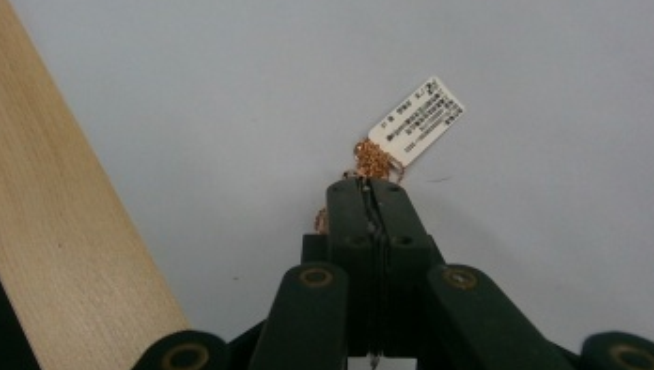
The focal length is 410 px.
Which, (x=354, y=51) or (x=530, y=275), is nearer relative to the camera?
(x=530, y=275)

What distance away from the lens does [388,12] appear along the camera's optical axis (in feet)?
0.458

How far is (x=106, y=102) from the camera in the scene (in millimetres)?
138

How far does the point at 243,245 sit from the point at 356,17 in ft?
0.278

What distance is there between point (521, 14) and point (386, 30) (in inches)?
1.79

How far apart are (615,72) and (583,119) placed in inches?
0.78

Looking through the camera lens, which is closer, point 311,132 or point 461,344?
point 461,344

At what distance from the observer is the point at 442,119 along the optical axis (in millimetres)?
129

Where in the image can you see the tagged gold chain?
[373, 160]

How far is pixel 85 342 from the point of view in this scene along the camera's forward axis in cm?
12.2

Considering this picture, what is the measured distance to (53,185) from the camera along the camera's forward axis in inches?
5.34

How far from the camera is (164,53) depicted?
5.54 inches

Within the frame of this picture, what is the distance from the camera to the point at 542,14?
0.136m

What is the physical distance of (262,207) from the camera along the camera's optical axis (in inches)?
4.94

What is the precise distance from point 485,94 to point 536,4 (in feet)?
0.126

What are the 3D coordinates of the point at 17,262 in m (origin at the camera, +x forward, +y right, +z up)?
(0.131, -0.100, -0.025)

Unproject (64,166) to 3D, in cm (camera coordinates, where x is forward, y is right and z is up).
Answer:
(13.7, -8.8, 0.6)

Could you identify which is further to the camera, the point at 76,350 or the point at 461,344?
the point at 76,350
